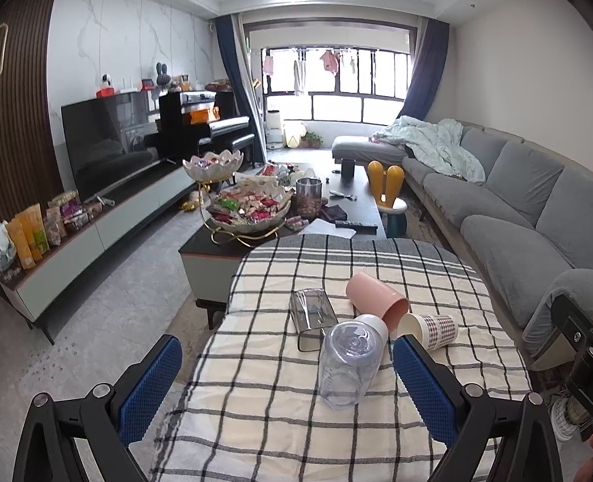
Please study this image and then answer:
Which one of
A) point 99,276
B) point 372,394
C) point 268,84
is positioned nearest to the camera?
point 372,394

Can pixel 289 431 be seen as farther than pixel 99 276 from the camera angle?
No

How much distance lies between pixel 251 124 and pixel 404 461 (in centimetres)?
361.1

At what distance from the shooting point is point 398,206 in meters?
1.52

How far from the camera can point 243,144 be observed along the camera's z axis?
113.71 inches

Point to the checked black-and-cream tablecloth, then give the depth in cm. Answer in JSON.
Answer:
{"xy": [290, 439], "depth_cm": 25.1}

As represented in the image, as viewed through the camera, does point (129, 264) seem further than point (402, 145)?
No

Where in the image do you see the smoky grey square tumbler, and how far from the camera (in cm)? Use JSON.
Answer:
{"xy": [313, 319], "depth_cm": 36.7}

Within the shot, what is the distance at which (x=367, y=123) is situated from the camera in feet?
14.40

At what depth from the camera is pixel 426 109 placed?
2784mm

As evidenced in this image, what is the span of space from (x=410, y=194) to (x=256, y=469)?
257.9cm

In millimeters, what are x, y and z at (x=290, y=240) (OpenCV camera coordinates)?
(-16, -1, 668)

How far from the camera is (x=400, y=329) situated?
1.248 ft

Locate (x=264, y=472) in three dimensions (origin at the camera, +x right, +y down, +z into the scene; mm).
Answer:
(-35, 270, 208)

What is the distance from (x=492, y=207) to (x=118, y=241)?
235.5cm

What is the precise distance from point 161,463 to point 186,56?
3.50m

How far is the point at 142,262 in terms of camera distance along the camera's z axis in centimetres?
146.5

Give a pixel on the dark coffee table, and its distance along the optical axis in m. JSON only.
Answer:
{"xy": [356, 189], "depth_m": 1.323}

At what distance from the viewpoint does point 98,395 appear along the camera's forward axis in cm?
5.1

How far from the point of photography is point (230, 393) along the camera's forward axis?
30.9 cm
